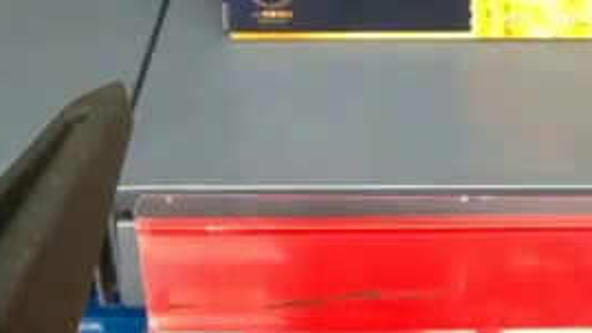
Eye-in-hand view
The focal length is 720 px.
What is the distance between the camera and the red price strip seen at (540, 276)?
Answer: 8.9 in.
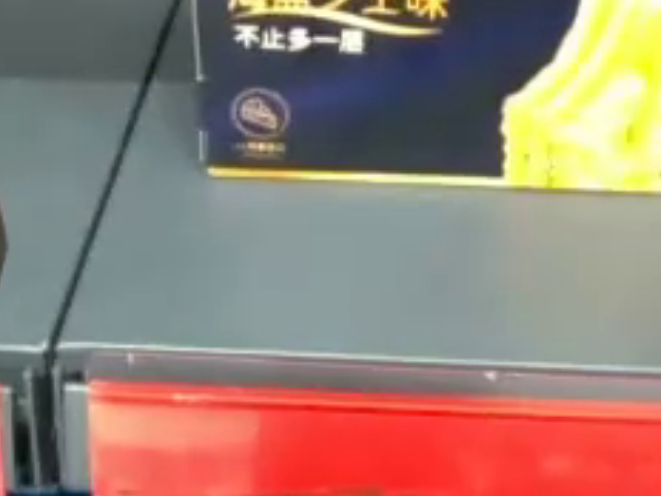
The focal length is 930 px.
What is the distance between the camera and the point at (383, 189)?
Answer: 11.8 in.
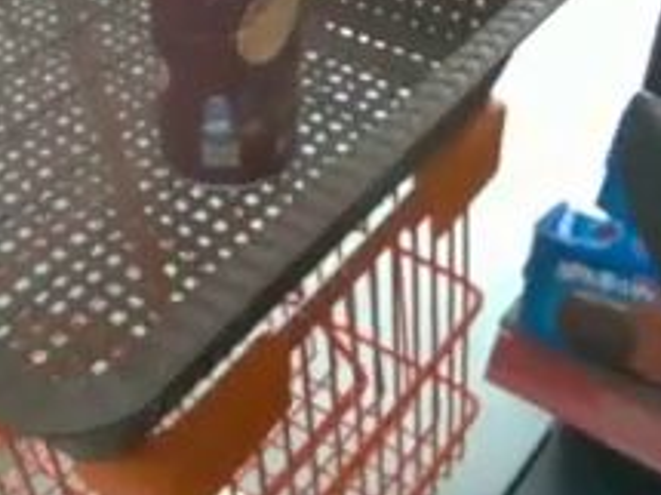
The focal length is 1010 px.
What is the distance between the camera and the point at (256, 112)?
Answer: 17.1 in.
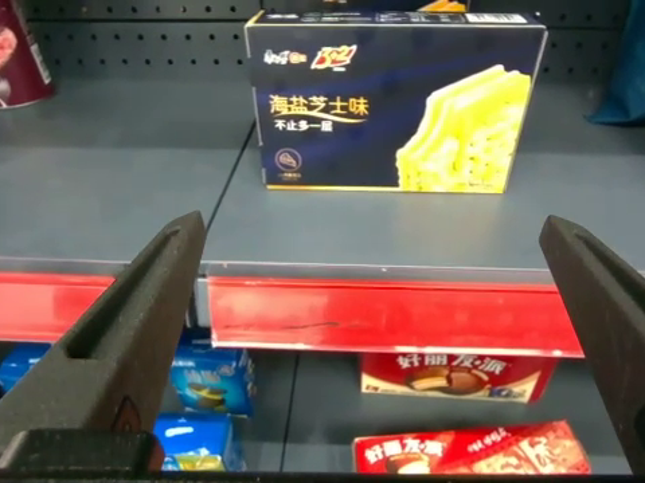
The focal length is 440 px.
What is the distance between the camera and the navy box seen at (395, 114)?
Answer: 11.0 in.
